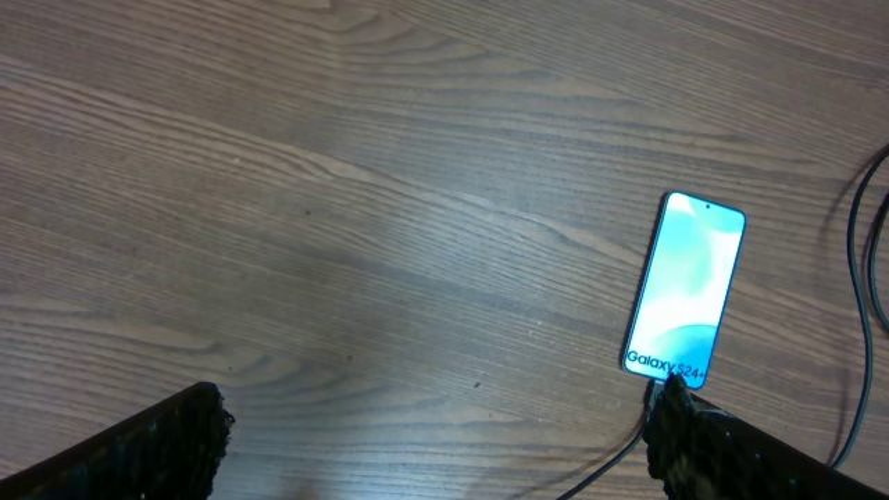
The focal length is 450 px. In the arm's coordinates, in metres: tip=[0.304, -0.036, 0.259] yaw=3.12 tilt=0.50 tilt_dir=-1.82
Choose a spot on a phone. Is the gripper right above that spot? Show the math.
Phone: pixel (692, 257)
Going straight down, the gripper lands at: (402, 302)
Gap right in the image ≈ 0.243 m
Gap up in the image ≈ 0.037 m
Image right, in the arm's axes = (cos(yaw), sin(yaw)) = (cos(3.12), sin(3.12)) = (-1.000, 0.022)
Image up, in the arm's axes = (-sin(yaw), cos(yaw)) = (-0.022, -1.000)
Move = gap right * image right + gap up * image up = 0.243 * (-1.000, 0.022) + 0.037 * (-0.022, -1.000) = (-0.244, -0.032) m
Target = tip + move = (0.304, -0.036) + (-0.244, -0.032) = (0.060, -0.068) m
Length of the move = sqrt((-0.244)^2 + (-0.032)^2) = 0.246 m
Lined up (within 0.02 m)? 0.246 >= 0.02, so no
